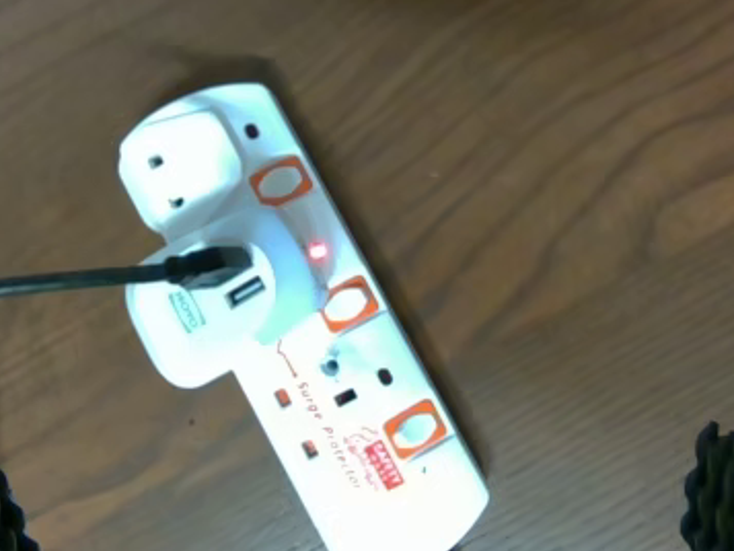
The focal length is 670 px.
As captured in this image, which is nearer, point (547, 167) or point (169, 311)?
point (169, 311)

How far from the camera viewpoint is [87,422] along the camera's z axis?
11.74 inches

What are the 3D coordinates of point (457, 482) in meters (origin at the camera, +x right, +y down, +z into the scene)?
(0.034, 0.079, 0.257)

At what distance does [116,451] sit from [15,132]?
155 millimetres

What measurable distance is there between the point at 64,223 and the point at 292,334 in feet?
0.415

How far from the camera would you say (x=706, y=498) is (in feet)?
0.286

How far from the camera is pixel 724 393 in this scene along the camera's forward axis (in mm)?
264

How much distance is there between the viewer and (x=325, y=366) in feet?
0.841

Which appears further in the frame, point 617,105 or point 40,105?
point 40,105

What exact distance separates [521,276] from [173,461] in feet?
0.561

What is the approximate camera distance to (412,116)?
0.281 meters

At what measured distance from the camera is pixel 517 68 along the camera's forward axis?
276 millimetres

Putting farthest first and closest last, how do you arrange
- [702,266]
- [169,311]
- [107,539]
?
1. [107,539]
2. [702,266]
3. [169,311]

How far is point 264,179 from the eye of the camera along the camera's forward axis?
261mm

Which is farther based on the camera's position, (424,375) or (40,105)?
(40,105)

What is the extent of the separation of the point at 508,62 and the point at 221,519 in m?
0.230

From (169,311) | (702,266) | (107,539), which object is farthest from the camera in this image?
(107,539)

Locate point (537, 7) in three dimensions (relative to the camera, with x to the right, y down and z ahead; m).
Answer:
(0.069, -0.109, 0.275)

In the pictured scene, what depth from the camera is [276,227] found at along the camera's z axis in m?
0.235

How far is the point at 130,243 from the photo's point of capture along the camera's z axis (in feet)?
0.970

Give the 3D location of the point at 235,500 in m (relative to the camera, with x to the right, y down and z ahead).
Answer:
(-0.058, 0.099, 0.289)

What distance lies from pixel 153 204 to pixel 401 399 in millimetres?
125
